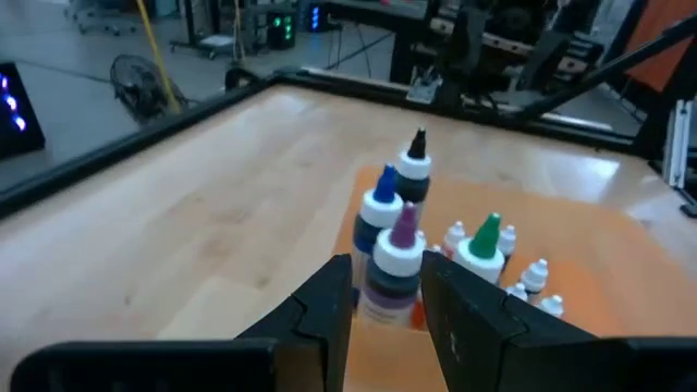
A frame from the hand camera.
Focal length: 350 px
pointing line of jaws within 5 cm of the small bottle seen at (x=455, y=232)
no
Which horizontal and vertical shift centers the end effector on the white cap seen at (x=534, y=278) in centimeters?
13 cm right and 9 cm down
Looking down the gripper's axis, how far ahead of the tips is the white cap seen at (x=534, y=278) in centimeters?
14 cm
From the camera, how far is the small bottle seen at (x=455, y=232) in centimeters?
31 cm
